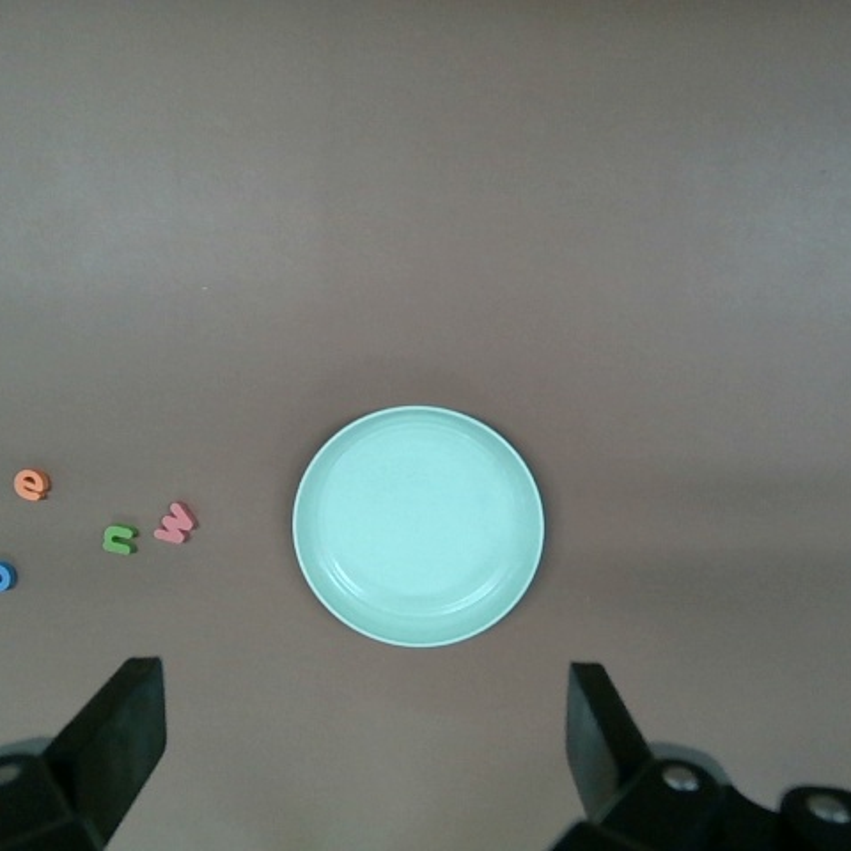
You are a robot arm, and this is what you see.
**Question:** How far must you still advance to be level with the blue plate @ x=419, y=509?
**Answer:** 39.4 centimeters

**Question:** How far left/right must the TCP travel to sit in line with the blue plate?
**Answer:** right 1.6 centimeters

